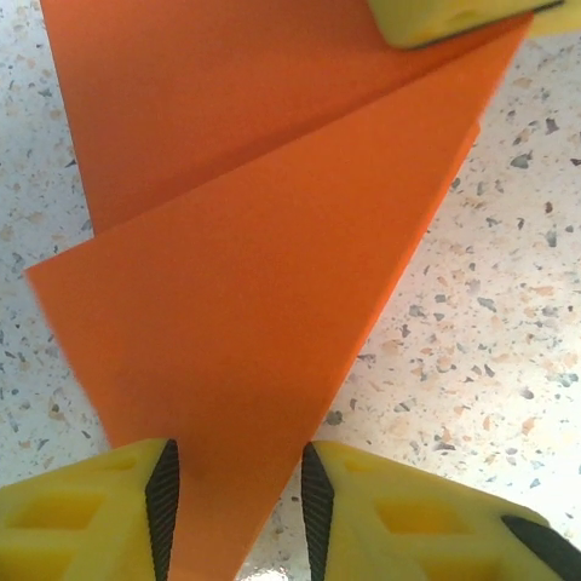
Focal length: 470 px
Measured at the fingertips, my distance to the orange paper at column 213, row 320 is 0.033 metres.
